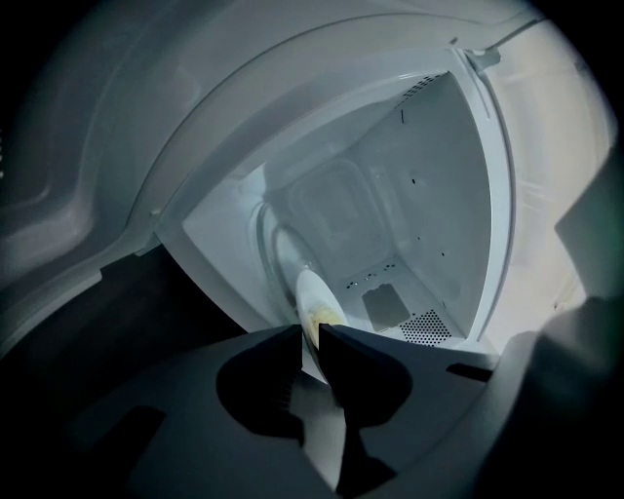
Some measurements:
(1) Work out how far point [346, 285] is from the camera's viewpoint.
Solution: 14.4 inches.
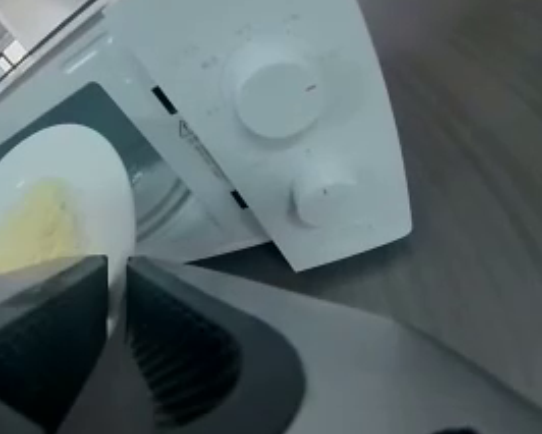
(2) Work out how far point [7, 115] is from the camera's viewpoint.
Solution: 6.1 inches.
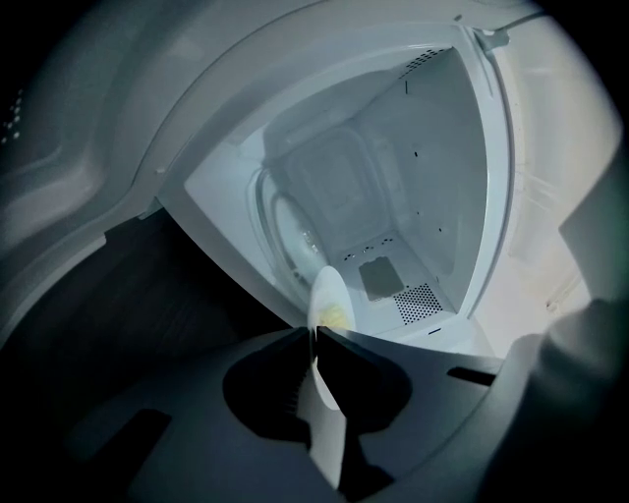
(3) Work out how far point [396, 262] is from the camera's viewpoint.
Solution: 11.3 inches.
